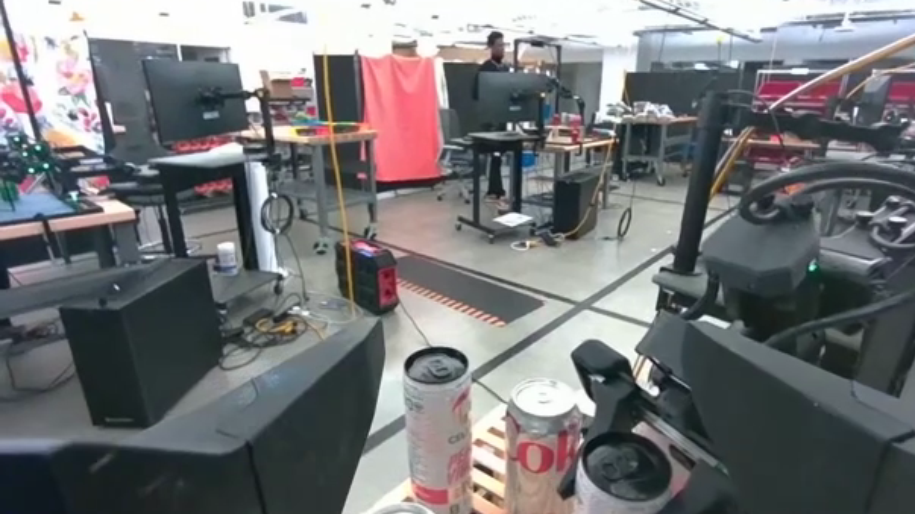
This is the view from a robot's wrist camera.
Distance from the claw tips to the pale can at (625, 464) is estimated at twenty-four centimetres.
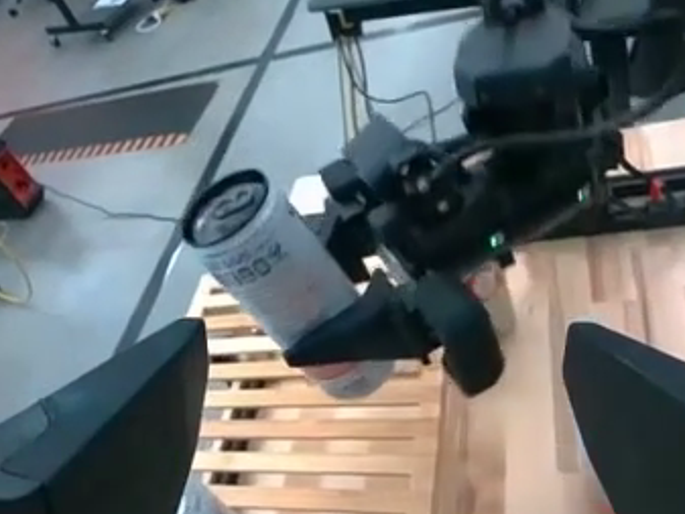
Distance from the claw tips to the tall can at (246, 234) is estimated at twenty-three centimetres.
